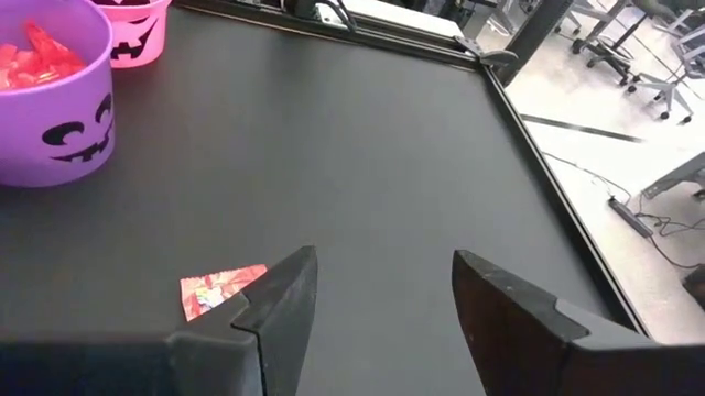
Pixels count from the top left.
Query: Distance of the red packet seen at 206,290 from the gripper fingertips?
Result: 24.0 cm
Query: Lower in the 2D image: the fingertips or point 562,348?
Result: point 562,348
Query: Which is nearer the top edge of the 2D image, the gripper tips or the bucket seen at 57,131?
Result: the bucket seen at 57,131
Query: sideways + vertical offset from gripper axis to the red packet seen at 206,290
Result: 13.6 cm to the left, then 12.1 cm down
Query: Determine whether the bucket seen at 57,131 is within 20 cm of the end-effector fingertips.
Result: no
